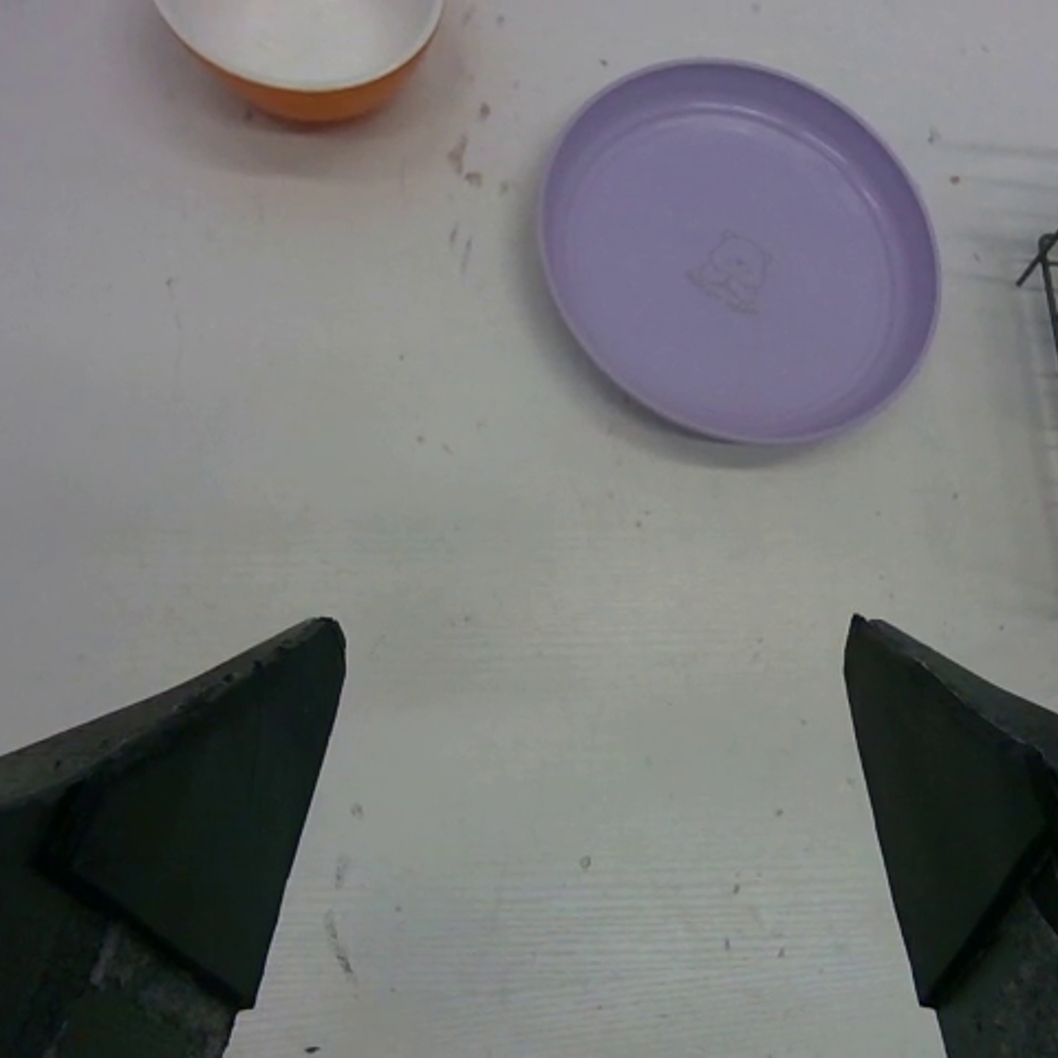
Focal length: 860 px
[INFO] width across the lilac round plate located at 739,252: 19.3 cm
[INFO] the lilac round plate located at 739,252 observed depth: 42.0 cm
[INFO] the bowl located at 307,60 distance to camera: 39.5 cm
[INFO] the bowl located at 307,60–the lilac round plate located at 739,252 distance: 22.1 cm
